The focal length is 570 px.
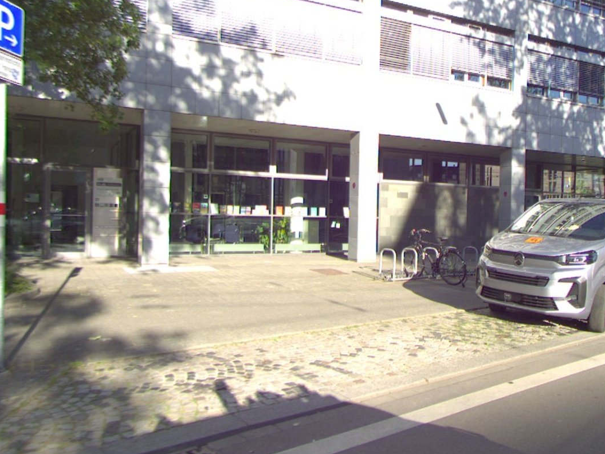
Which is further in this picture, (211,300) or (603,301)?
(211,300)

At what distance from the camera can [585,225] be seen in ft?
26.9

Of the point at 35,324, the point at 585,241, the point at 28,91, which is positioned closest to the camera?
the point at 35,324

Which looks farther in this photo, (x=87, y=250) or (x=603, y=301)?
(x=87, y=250)

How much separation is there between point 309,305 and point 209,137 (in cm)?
960

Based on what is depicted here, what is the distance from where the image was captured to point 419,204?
20.3m

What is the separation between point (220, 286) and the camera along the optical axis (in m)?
10.6

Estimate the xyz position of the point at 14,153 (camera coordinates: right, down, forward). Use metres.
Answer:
(-9.02, -2.22, 18.54)

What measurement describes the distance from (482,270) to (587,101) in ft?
48.4

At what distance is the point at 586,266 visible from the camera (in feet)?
24.4

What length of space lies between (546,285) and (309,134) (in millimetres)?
11171

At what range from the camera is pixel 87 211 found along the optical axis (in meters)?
15.8

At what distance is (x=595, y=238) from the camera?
7.76 m

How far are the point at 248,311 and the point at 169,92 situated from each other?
25.4 ft

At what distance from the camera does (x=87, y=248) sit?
1587 cm

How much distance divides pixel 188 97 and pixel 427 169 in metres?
12.2

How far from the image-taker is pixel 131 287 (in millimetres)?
10332

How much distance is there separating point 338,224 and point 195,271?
36.7 feet

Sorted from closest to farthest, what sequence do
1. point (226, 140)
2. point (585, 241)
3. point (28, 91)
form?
point (585, 241) → point (28, 91) → point (226, 140)

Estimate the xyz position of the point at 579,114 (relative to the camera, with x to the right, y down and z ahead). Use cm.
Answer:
(1012, -394, 2010)

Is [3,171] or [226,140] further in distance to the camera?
[3,171]

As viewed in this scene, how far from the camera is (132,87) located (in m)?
13.8

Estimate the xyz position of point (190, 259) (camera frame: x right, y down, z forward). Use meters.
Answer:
(-2.96, 0.84, 15.46)
